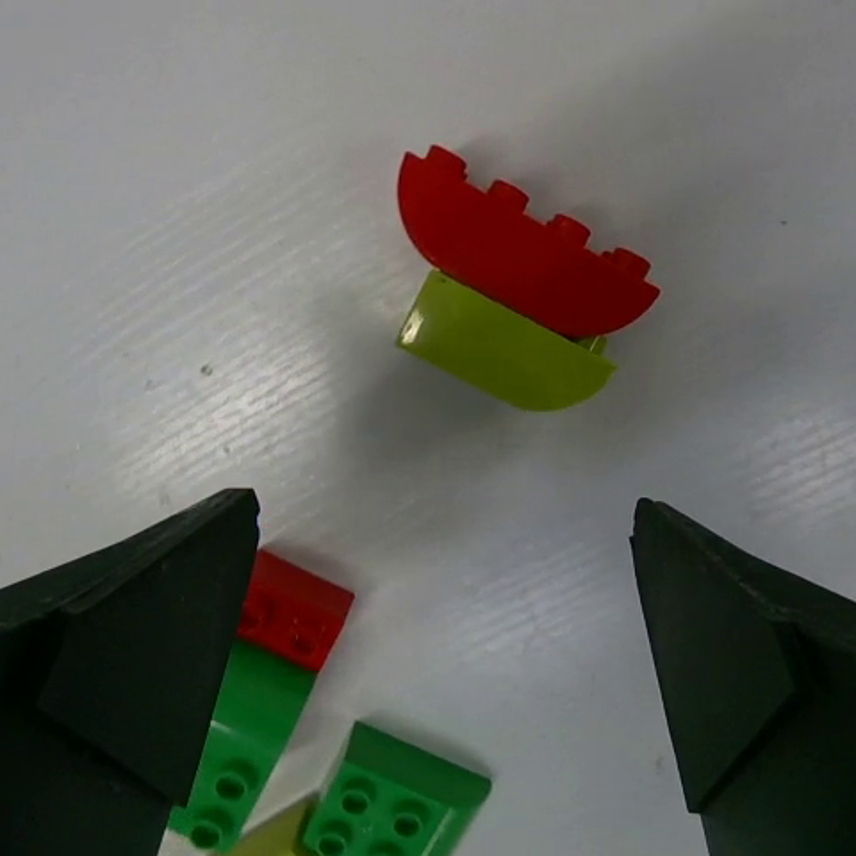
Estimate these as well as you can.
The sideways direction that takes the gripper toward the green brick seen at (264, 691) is left.
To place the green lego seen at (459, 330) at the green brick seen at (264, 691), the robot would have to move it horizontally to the left in the image.
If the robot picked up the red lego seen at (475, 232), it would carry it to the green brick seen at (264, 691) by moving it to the left in the frame.
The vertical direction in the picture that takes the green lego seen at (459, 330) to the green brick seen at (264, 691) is down.
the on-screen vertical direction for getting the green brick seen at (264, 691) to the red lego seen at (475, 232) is up
